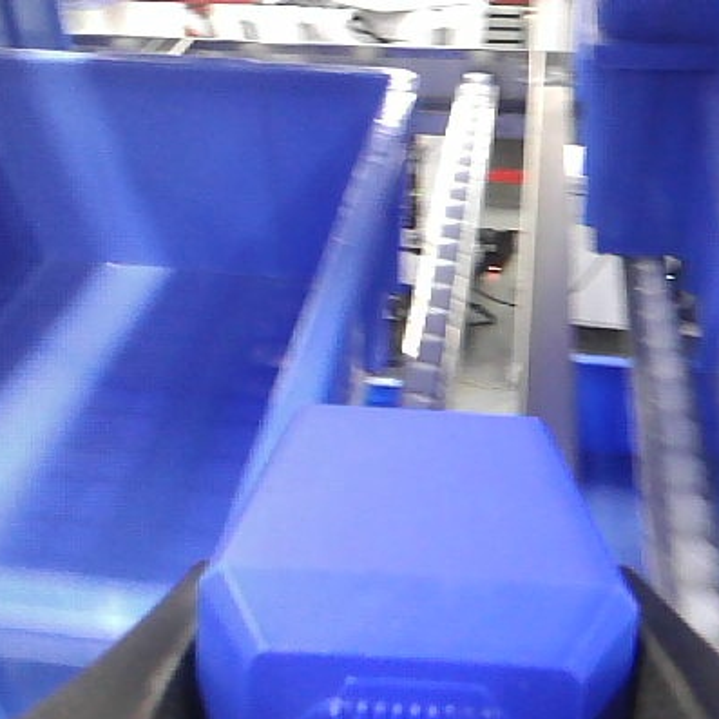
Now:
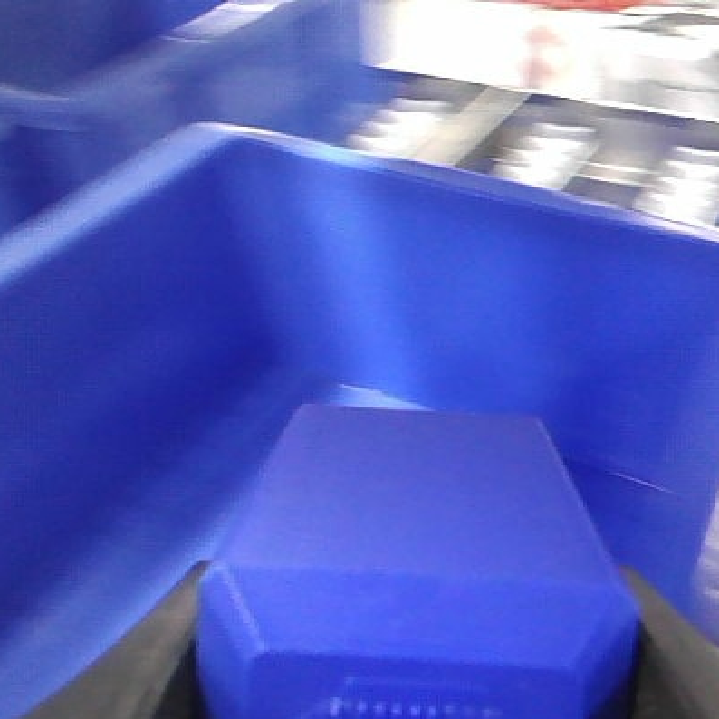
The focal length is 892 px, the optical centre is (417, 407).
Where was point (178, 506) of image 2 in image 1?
out of view
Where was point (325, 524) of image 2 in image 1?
moved
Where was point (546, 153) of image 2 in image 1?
hidden
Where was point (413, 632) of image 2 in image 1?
moved
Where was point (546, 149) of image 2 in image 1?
hidden
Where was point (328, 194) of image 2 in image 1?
[52, 91]
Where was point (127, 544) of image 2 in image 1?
out of view
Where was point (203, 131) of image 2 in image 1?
out of view
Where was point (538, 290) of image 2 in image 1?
[241, 143]
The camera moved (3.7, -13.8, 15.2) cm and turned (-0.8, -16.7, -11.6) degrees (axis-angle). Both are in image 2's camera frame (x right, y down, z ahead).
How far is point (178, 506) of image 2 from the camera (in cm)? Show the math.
Match in image 1: out of view, so can't triangulate
Depth ≈ 52.3 cm
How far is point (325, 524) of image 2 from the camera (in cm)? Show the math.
Match in image 1: it moved, so can't triangulate
Depth ≈ 10.9 cm
